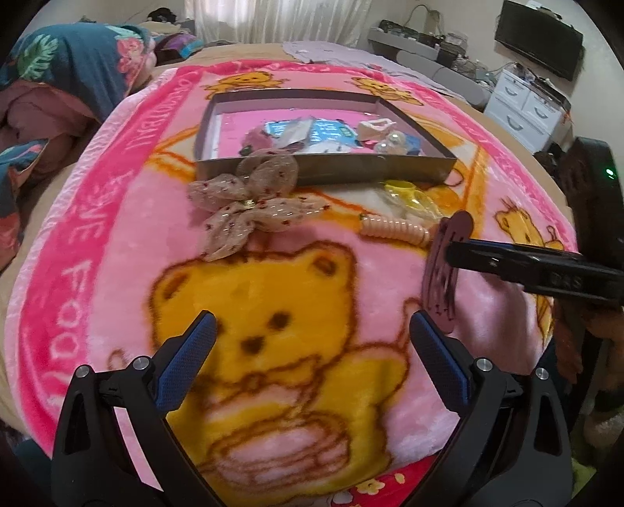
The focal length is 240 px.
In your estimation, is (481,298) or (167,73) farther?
(167,73)

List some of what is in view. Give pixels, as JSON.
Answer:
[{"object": "pink blanket", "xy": [98, 250]}]

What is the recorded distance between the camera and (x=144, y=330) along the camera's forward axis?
0.412 feet

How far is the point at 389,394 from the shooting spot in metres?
0.124

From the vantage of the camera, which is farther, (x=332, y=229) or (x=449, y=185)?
(x=449, y=185)

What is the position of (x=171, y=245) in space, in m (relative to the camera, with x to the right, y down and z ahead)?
(-0.113, -0.003, 0.172)

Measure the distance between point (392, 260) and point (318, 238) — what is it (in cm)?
6.1

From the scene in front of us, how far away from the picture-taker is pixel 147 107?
0.352 metres

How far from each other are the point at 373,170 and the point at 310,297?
0.152 meters

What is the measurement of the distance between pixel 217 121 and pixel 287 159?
0.711 feet

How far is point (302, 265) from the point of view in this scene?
0.172 meters

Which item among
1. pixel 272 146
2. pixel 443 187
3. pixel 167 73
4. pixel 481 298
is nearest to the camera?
pixel 481 298

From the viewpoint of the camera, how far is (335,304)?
154 mm

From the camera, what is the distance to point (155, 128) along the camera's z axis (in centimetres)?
30.2

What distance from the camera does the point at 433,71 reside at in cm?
147.4

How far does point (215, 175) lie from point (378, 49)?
3137mm

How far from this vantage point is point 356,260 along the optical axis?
0.176 meters

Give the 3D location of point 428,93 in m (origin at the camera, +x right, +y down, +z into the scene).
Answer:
(0.410, -0.543, 0.638)
